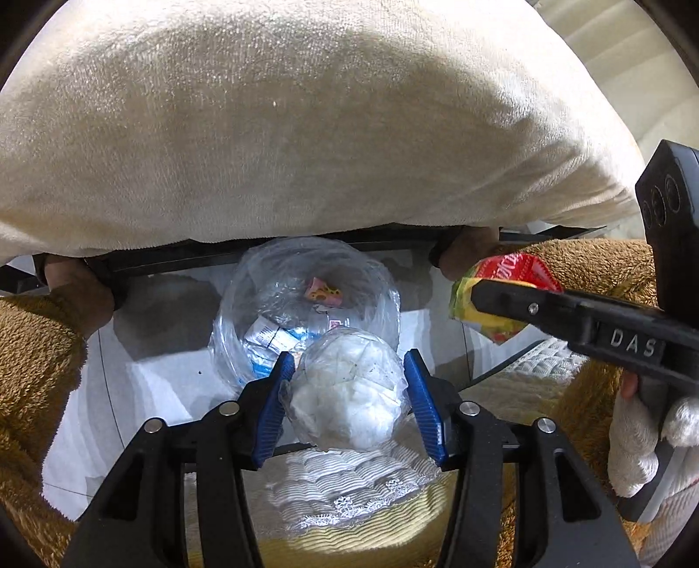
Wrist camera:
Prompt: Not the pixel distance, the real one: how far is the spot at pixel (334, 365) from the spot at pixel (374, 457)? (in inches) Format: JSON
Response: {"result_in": 11.4}

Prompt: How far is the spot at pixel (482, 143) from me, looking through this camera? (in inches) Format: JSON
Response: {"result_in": 4.9}

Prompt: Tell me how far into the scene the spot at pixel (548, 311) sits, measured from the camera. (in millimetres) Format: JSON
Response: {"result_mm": 97}

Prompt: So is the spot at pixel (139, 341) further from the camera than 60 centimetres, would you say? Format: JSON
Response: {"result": false}

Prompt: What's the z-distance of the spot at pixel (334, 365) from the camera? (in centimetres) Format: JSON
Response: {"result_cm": 9.6}

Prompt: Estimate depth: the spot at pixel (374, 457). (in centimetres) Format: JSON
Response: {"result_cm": 30.9}

